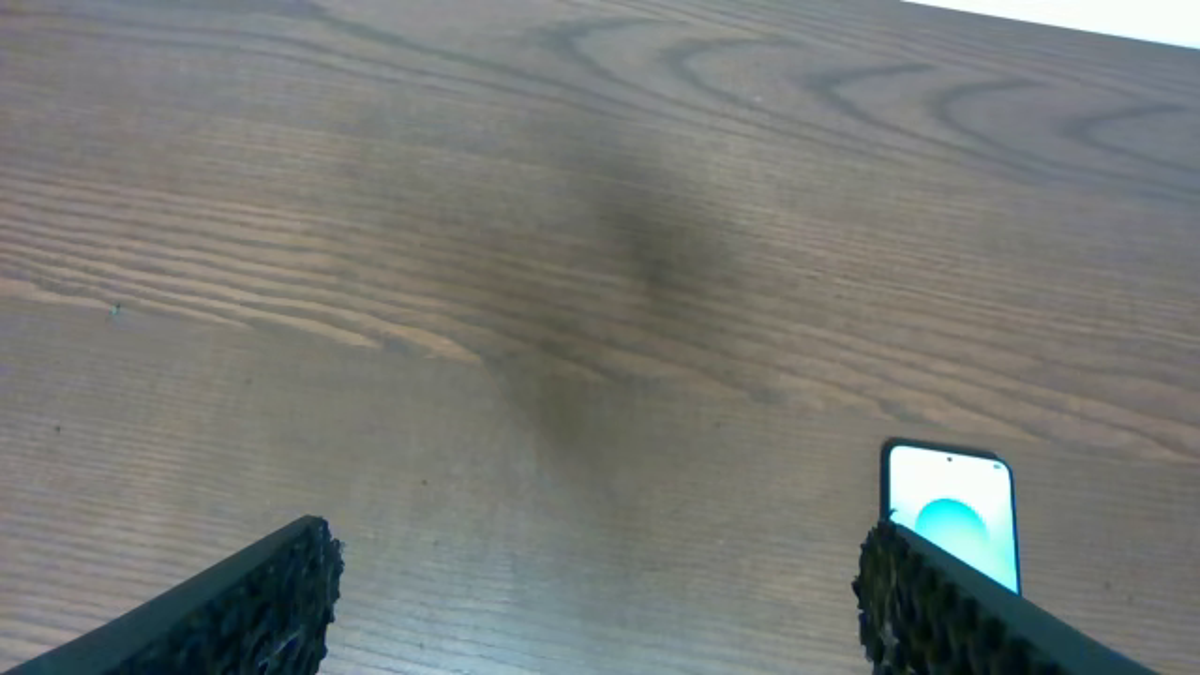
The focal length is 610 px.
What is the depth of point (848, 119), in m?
0.450
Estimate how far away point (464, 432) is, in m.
0.350
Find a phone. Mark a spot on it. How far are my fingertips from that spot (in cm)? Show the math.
Where the fingertips would meet: at (598, 553), depth ≈ 9.5 cm
Phone: at (947, 494), depth ≈ 34.8 cm
Ahead = object depth − fingertip depth = 34.8 − 9.5 = 25.3 cm
Right of the fingertips ≈ 19.9 cm
Down from the fingertips ≈ 5.6 cm
Total distance = √(ahead² + right² + down²) = √(25.3² + 19.9² + 5.6²) = 32.7 cm
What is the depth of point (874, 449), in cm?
36.4
